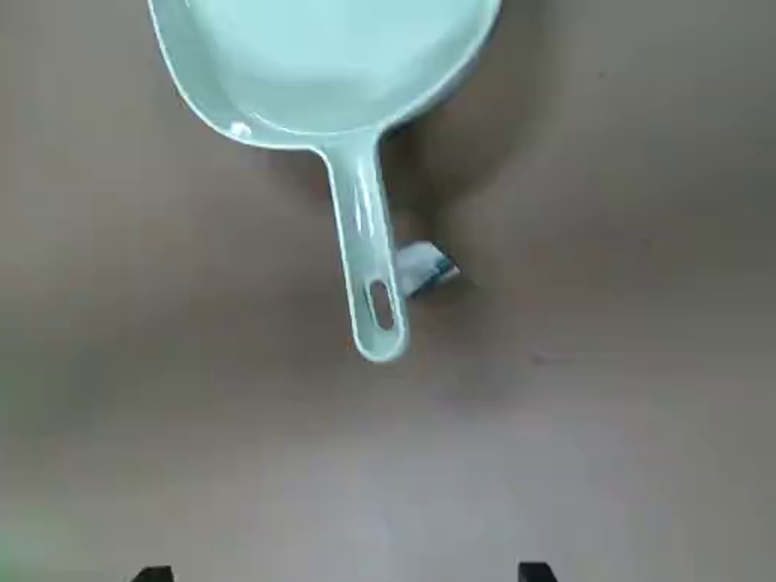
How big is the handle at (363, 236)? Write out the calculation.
Real size ≈ 12.6 cm
Opposite edges: (347, 139), (384, 362)
Size in the image = √((384 - 347)² + (362 - 139)²) = 226 px
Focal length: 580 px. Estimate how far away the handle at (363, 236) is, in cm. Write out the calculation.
Depth = focal length × real size / size in the image = 580 × 12.6 / 226 = 32.3 cm
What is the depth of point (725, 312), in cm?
35.6
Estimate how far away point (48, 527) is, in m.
0.533
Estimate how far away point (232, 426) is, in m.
0.461
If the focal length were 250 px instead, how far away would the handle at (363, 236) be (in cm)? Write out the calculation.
Depth = focal length × real size / size in the image = 250 × 12.6 / 226 = 13.9 cm
